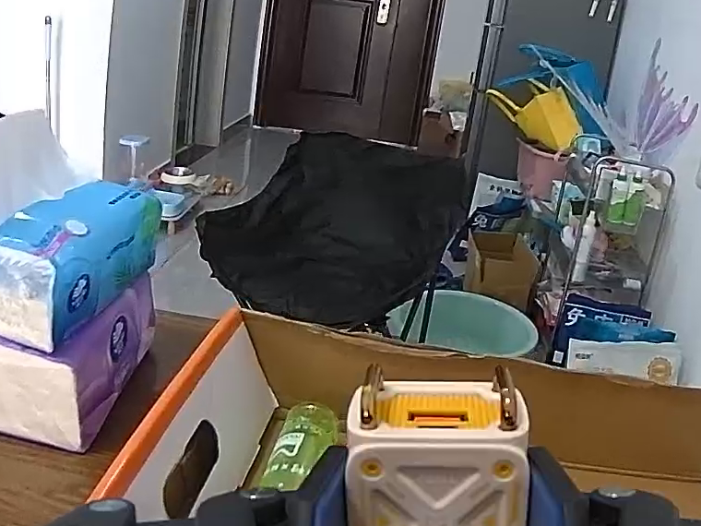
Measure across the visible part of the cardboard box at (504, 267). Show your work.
True size: about 23.2 cm
Edges: (468, 256), (536, 277)
Size in the image = sqrt((536 - 468)^2 + (277 - 256)^2) = 71 px
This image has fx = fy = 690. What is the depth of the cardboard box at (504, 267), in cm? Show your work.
Distance = focal length * true size / size in the image = 690 * 23.2 / 71 = 225.5 cm
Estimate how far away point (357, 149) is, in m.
1.68
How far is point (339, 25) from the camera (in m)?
4.34
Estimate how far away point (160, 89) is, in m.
2.98
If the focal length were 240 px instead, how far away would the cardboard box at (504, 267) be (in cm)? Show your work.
Distance = focal length * true size / size in the image = 240 * 23.2 / 71 = 78.4 cm
